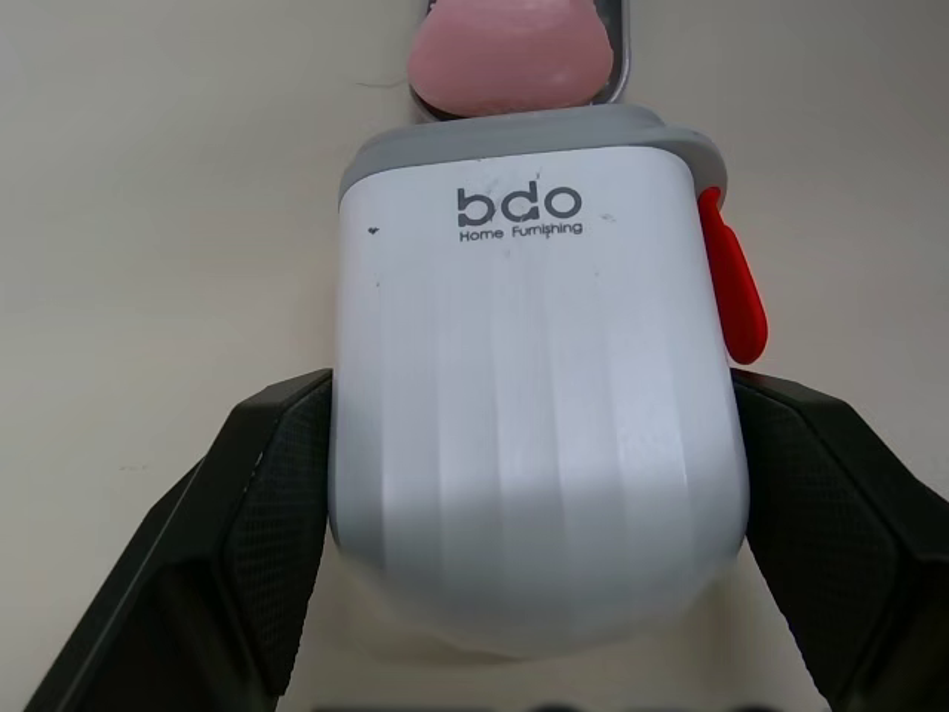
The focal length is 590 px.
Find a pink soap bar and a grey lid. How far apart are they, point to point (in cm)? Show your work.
Pink soap bar: pixel (485, 58), depth ≈ 12.1 cm
Grey lid: pixel (620, 125), depth ≈ 9.4 cm
Difference in the image plane ≈ 3.3 cm
Depth difference = 12.1 − 9.4 = 2.7 cm
Straight-line distance = √(difference in the image plane² + depth difference²) = √(3.3² + 2.7²) = 4.3 cm
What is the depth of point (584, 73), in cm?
12.1
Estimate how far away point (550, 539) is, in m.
0.071
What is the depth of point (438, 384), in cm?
8.0
